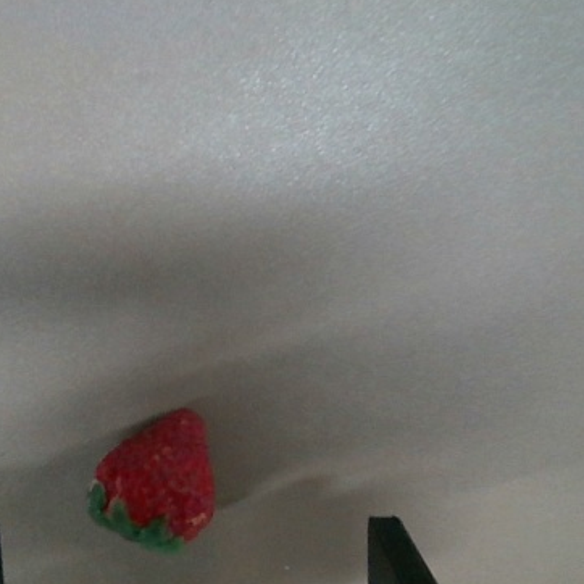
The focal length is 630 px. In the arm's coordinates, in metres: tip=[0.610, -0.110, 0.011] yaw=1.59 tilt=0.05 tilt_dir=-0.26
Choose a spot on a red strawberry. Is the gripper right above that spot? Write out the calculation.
Red strawberry: at (152, 492)
Going straight down, the gripper lands at: (185, 529)
Error right in the picture ≈ -0.007 m
Error up in the picture ≈ 0.015 m
Picture right, in the arm's axes = (cos(yaw), sin(yaw)) = (cos(1.59), sin(1.59)) = (-0.019, 1.000)
Picture up, in the arm's axes = (-sin(yaw), cos(yaw)) = (-1.000, -0.019)
Move = error right × picture right + error up × picture up = -0.007 × (-0.019, 1.000) + 0.015 × (-1.000, -0.019) = (-0.015, -0.007) m
Goal = tip + move = (0.610, -0.110) + (-0.015, -0.007) = (0.595, -0.117) m
Length of the move = √((-0.015)² + (-0.007)²) = 0.017 m
Lined up (within 0.02 m)? 0.017 < 0.02, so yes
